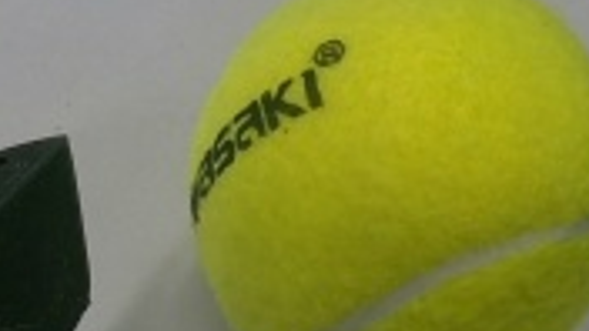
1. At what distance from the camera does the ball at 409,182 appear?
3.3 inches
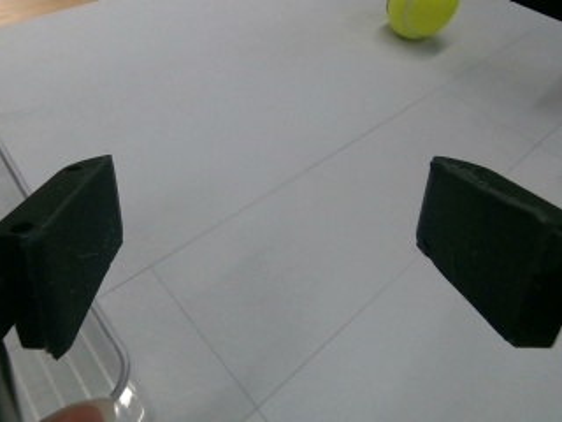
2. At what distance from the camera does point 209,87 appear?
12.4 inches
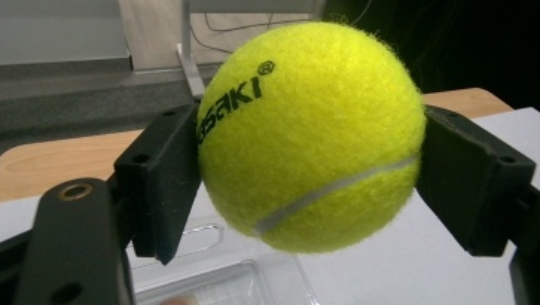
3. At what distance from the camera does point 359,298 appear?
10.5 inches
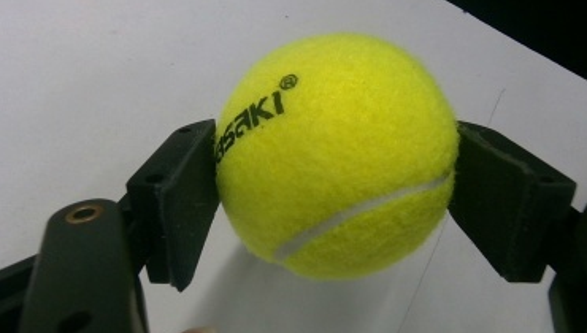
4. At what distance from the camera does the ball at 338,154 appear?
2.4 inches
